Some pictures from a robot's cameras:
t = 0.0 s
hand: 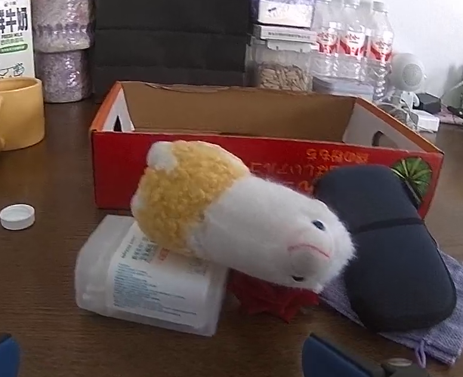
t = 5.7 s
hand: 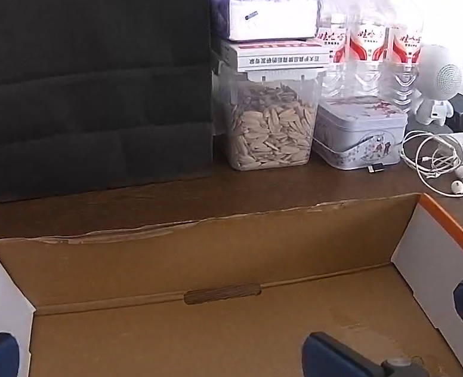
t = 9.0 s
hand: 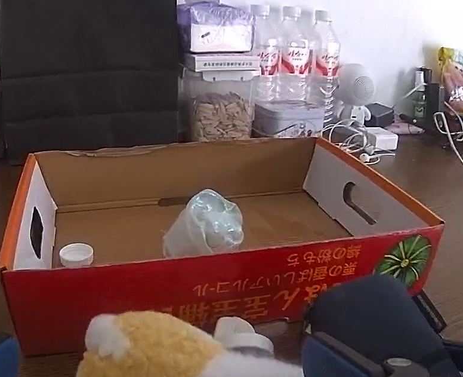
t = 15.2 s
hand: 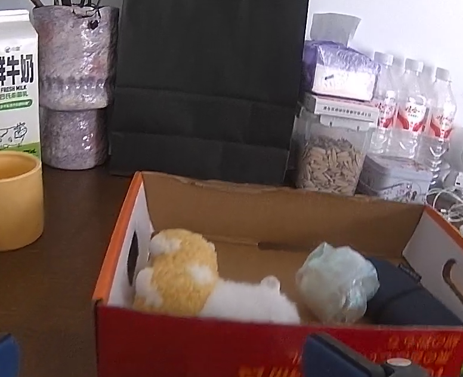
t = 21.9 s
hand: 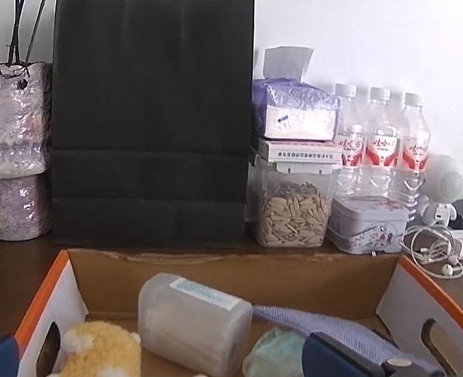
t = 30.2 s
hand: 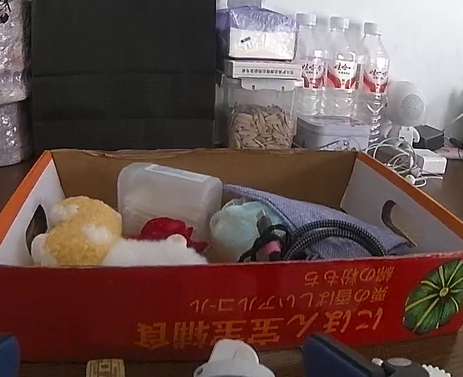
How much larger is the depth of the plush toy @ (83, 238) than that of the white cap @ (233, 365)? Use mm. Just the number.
79
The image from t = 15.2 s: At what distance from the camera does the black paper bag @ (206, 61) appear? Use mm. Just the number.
593
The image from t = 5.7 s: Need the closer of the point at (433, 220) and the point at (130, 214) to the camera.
point at (433, 220)
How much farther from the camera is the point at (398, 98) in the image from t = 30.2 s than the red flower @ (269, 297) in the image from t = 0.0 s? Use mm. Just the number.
478
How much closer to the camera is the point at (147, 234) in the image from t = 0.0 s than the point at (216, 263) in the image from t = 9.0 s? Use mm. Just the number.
36
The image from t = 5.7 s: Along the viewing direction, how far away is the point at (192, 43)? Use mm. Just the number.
415
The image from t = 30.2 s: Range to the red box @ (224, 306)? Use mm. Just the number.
237
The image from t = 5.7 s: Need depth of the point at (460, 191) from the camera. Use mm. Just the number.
471
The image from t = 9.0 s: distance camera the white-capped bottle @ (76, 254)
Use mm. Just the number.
366
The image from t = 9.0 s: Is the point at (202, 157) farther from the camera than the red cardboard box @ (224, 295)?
yes
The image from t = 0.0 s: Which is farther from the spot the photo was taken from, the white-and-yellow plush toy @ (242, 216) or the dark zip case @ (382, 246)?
dark zip case
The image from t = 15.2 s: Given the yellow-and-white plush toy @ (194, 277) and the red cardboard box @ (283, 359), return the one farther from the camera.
yellow-and-white plush toy
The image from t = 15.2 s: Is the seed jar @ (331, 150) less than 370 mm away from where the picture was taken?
no
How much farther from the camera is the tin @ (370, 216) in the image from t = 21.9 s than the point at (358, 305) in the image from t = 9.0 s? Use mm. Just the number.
354
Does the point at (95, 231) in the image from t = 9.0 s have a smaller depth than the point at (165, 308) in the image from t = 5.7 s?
no
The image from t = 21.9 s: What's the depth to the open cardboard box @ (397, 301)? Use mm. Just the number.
406
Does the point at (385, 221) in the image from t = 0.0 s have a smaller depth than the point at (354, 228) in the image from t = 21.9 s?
yes
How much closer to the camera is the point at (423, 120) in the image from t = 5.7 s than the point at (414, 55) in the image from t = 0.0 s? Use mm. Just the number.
276
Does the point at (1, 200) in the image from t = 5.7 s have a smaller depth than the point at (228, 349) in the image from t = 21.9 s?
no
